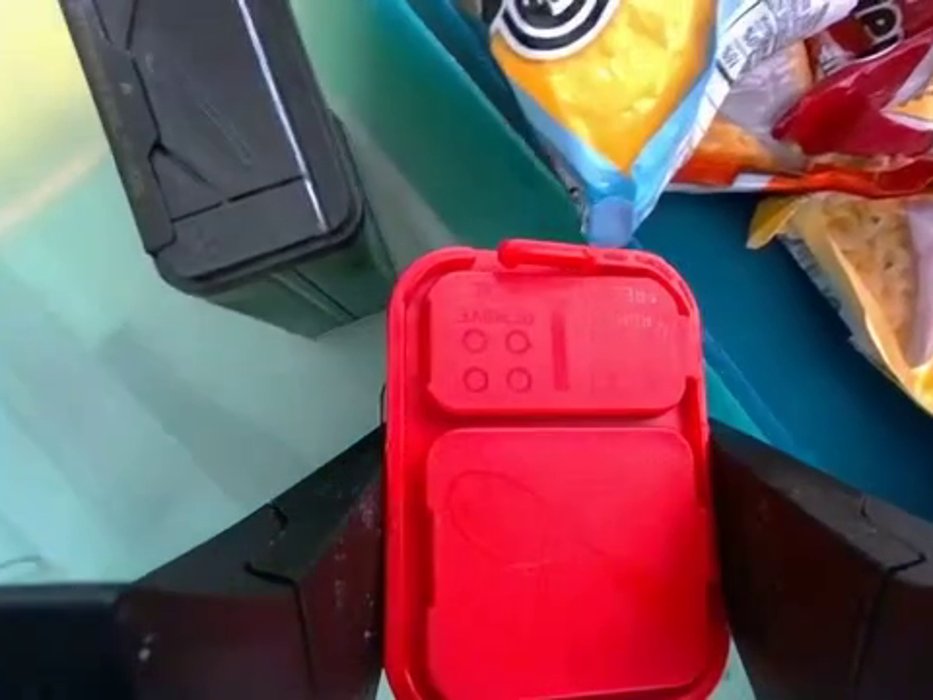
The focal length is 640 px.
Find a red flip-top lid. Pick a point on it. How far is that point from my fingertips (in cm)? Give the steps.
Where the fingertips would meet: at (561, 454), depth: about 10.9 cm
Red flip-top lid: at (552, 570), depth: about 8.5 cm
Ahead = object depth - fingertip depth = 8.5 - 10.9 = -2.4 cm
Right of the fingertips: about -0.3 cm
Down from the fingertips: about 1.2 cm
Distance = sqrt(ahead^2 + right^2 + down^2) = sqrt((-2.4)^2 + (-0.3)^2 + 1.2^2) = 2.7 cm
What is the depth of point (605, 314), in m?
0.09
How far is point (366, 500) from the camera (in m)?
0.08
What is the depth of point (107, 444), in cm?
17.1
